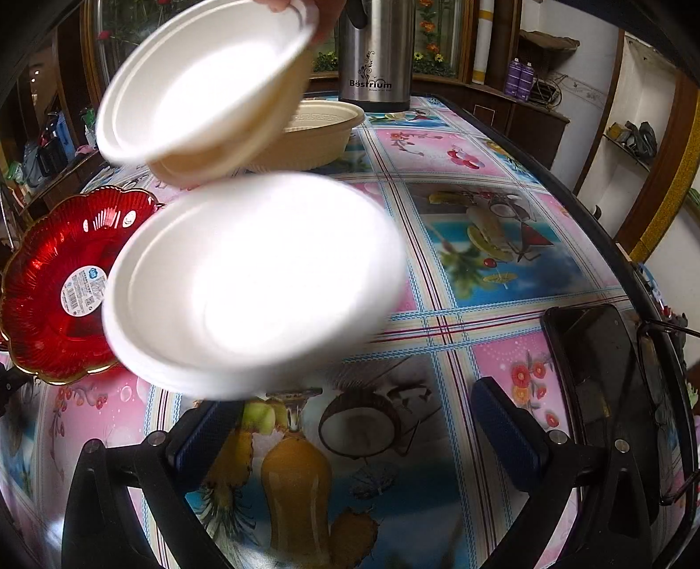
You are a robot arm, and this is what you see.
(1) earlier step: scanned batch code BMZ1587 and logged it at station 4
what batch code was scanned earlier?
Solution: BMZ1587
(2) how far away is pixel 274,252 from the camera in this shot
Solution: Approx. 5.4 inches
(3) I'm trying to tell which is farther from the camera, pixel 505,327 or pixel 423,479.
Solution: Pixel 505,327
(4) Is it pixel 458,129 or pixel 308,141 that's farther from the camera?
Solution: Pixel 458,129
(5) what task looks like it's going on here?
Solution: handling or sorting bowls
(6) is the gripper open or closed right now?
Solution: the gripper is open, with its two jaws spread well apart.
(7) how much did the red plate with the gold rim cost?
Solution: i can't tell what it cost from the photo.
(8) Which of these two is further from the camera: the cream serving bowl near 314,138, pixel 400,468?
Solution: The cream serving bowl near 314,138
